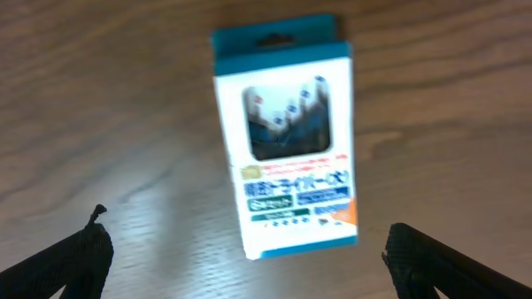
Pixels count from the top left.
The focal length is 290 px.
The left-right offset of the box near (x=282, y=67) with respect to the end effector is 0.020 m to the right.
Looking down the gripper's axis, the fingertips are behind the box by 0.089 m.
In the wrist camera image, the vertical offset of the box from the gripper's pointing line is 0.043 m up.
